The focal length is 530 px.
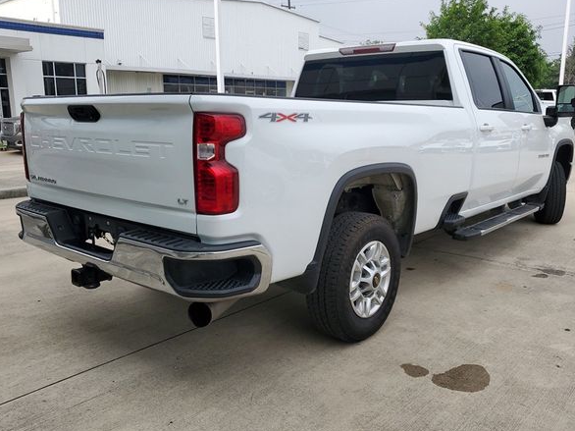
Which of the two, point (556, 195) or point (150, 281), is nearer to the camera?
point (150, 281)

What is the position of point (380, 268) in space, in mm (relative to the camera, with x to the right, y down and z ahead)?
(616, 352, 3515)

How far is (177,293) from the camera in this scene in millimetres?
2544

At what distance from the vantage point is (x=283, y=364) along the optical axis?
3.27 metres

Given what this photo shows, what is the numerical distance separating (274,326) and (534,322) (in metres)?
1.88

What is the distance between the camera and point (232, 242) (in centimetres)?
254

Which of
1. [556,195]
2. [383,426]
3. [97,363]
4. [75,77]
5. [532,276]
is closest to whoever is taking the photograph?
[383,426]

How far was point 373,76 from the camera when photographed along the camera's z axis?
15.6 feet

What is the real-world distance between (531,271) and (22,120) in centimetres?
449

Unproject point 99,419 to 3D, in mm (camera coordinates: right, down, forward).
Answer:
(-955, 1037, 2715)

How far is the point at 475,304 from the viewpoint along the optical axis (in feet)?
13.7

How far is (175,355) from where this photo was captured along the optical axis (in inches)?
133

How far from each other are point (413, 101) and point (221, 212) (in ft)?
8.81

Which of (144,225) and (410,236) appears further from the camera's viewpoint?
(410,236)

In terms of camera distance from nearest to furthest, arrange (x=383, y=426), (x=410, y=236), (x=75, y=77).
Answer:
(x=383, y=426), (x=410, y=236), (x=75, y=77)

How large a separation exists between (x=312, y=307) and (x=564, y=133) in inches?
187

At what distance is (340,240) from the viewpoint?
321cm

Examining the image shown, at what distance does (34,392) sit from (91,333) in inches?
30.3

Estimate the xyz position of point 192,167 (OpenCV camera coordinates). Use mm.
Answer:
(-449, -228, 2513)

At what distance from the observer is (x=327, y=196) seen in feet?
9.83

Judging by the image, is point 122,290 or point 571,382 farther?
point 122,290

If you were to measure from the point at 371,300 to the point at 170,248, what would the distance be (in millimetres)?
1526

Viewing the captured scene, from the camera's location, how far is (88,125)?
305 centimetres
